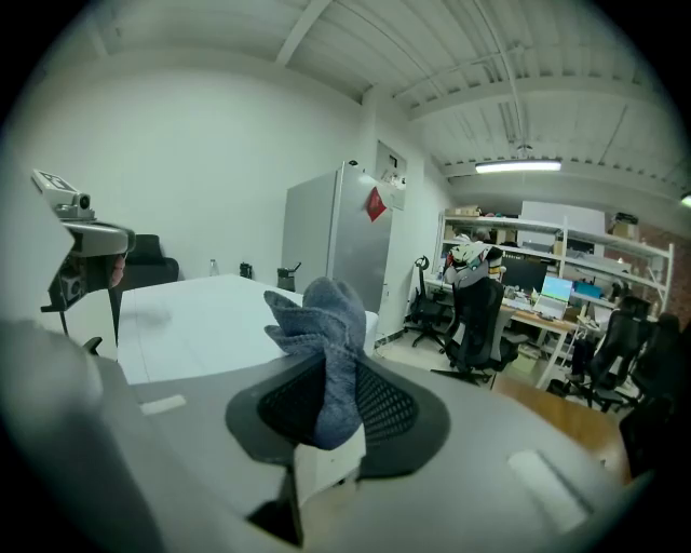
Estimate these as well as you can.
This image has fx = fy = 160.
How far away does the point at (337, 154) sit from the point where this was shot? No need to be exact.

about 127cm

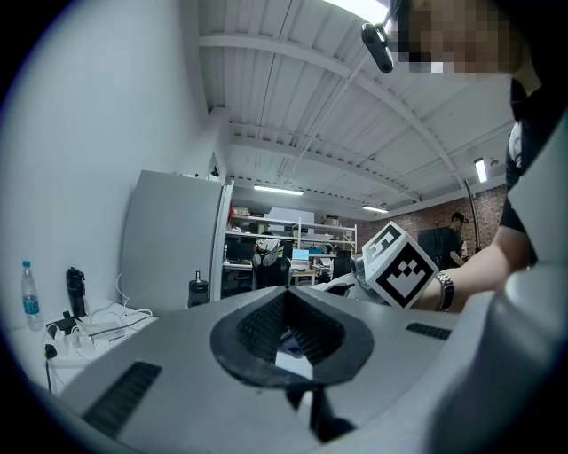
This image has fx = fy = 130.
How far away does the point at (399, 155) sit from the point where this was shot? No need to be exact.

about 191cm

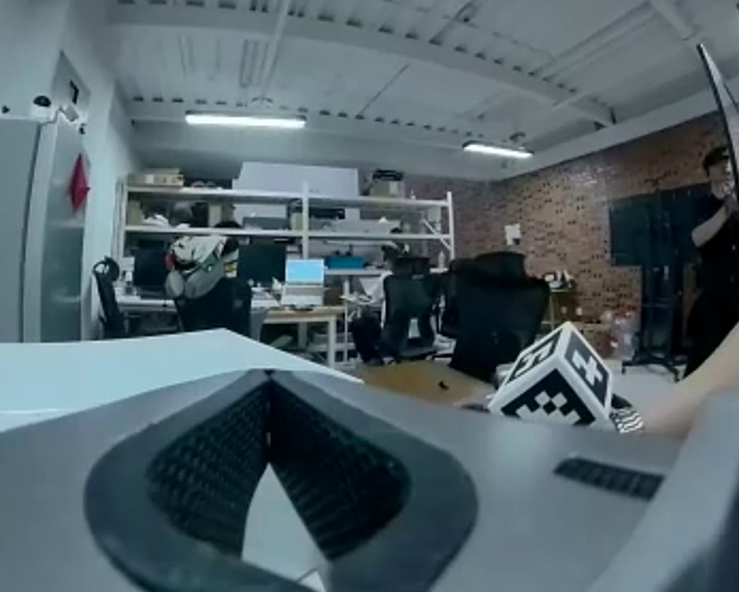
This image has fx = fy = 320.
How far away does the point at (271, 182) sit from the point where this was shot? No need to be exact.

about 370cm

